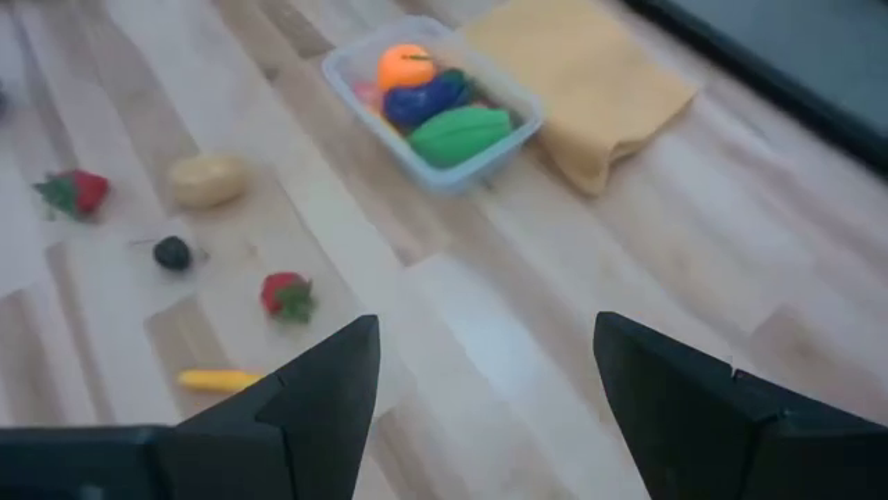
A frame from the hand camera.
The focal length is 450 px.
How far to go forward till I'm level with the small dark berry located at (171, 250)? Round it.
It's 0.21 meters.
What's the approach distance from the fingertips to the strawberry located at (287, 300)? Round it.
Still 0.18 meters.
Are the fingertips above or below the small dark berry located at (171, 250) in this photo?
The fingertips appear below the small dark berry located at (171, 250) in the photo.
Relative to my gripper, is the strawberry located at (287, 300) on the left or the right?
Left for the strawberry located at (287, 300).
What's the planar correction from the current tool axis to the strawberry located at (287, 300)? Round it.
In the gripper frame, pointing the fingers straight at the strawberry located at (287, 300) calls for a shift of 0.12 meters to the left and 0.08 meters down.
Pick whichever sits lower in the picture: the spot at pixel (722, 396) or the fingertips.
In the picture, the spot at pixel (722, 396) appears lower than the fingertips.
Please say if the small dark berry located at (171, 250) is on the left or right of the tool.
left
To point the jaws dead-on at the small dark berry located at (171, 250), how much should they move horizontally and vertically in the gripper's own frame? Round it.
It's 0.21 meters to the left and 0.06 meters down.
